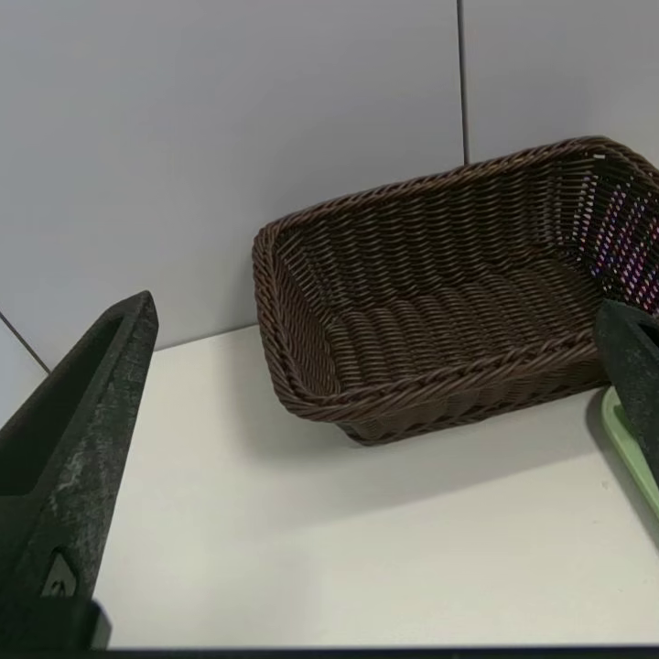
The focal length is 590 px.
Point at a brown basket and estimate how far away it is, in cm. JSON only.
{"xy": [459, 375], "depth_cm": 34.1}
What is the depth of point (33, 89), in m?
0.377
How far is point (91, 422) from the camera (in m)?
0.083
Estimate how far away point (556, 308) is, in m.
0.474
